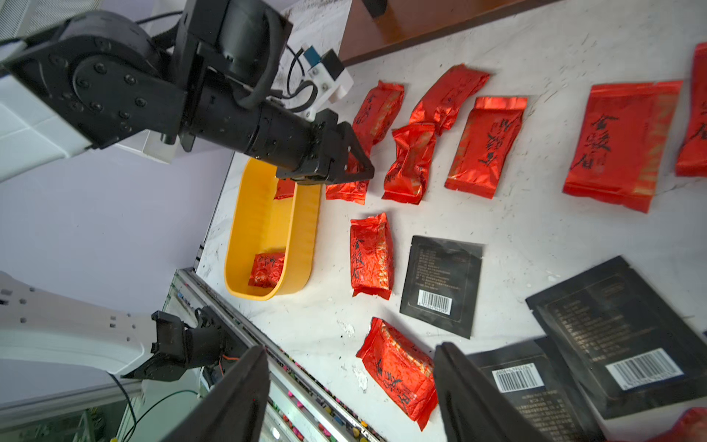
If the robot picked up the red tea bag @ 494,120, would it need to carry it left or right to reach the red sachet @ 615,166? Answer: Right.
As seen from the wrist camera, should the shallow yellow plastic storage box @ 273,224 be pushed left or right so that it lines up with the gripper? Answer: Right.
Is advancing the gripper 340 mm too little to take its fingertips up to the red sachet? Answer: No.
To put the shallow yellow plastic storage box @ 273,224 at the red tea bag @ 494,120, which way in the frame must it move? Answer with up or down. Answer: Up.
